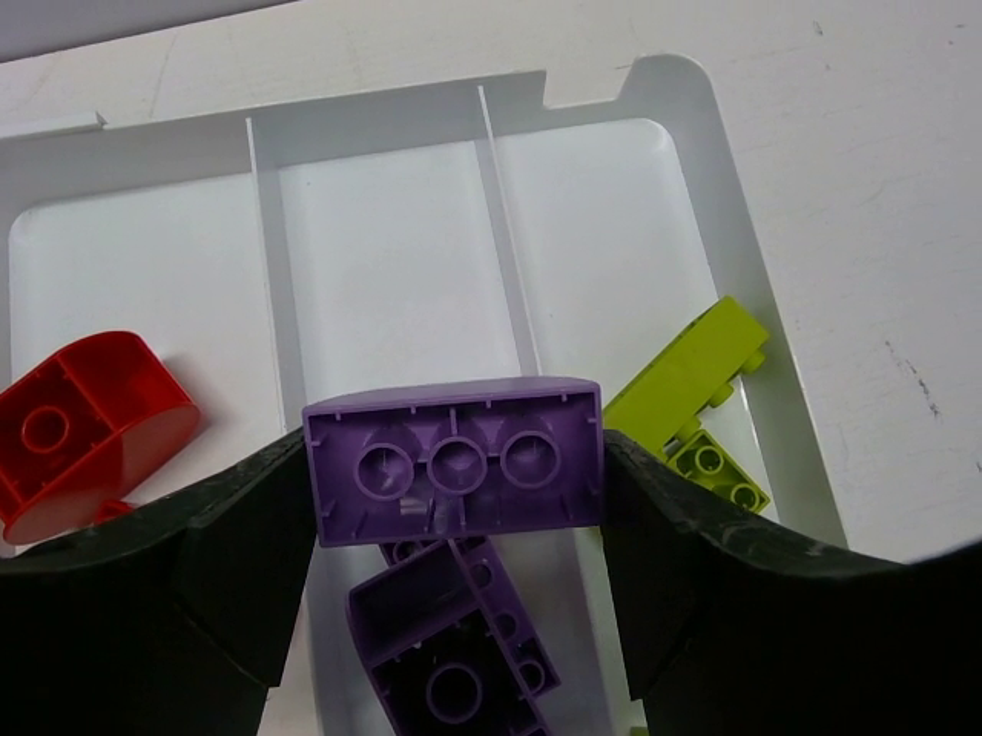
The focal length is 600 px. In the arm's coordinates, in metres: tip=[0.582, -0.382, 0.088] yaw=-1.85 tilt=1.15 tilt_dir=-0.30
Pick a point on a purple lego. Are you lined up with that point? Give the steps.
Purple lego: at (499, 456)
Where the gripper would land if lowered vertically: (457, 441)
Gap right in the picture ≈ 0.008 m
Gap up in the picture ≈ -0.006 m
Picture right, in the arm's axes = (cos(yaw), sin(yaw)) = (cos(-1.85), sin(-1.85)) = (-0.276, -0.961)
Picture up, in the arm's axes = (-sin(yaw), cos(yaw)) = (0.961, -0.276)
Move = gap right × picture right + gap up × picture up = 0.008 × (-0.276, -0.961) + (-0.006) × (0.961, -0.276) = (-0.008, -0.006) m
Target = tip + move = (0.582, -0.382) + (-0.008, -0.006) = (0.574, -0.388) m
Distance to move = √((-0.008)² + (-0.006)²) = 0.010 m
Lined up (within 0.02 m)? 0.010 < 0.02, so yes
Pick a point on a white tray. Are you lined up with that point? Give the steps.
White tray: at (454, 230)
Where the gripper would land if lowered vertically: (457, 441)
Gap right in the picture ≈ -0.002 m
Gap up in the picture ≈ 0.090 m
Picture right, in the arm's axes = (cos(yaw), sin(yaw)) = (cos(-1.85), sin(-1.85)) = (-0.276, -0.961)
Picture up, in the arm's axes = (-sin(yaw), cos(yaw)) = (0.961, -0.276)
Move = gap right × picture right + gap up × picture up = -0.002 × (-0.276, -0.961) + 0.090 × (0.961, -0.276) = (0.087, -0.023) m
Target = tip + move = (0.582, -0.382) + (0.087, -0.023) = (0.669, -0.405) m
Distance to move = √(0.087² + (-0.023)²) = 0.090 m
Lined up (within 0.02 m)? 0.090 ≥ 0.02, so no
